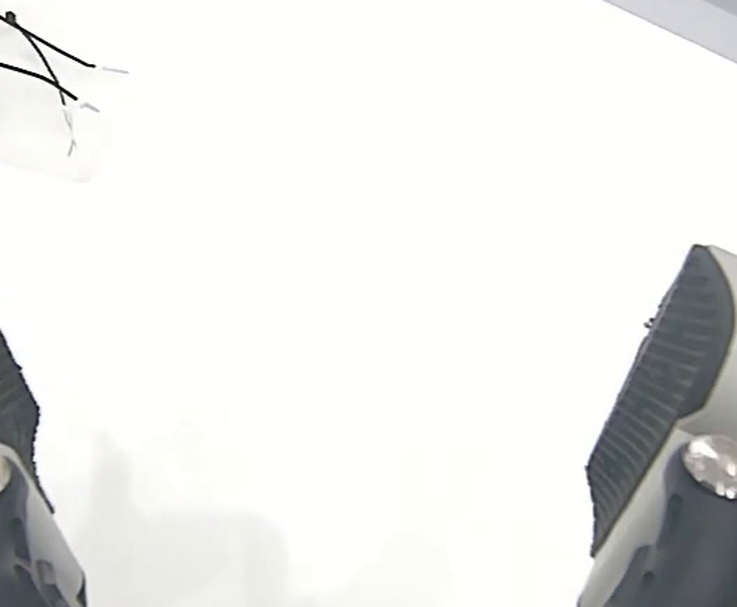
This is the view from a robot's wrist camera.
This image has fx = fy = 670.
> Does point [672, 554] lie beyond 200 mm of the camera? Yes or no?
No
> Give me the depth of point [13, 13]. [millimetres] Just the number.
321
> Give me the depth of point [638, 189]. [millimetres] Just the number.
359
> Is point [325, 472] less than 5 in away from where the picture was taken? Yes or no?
No
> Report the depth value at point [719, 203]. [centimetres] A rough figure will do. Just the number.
37
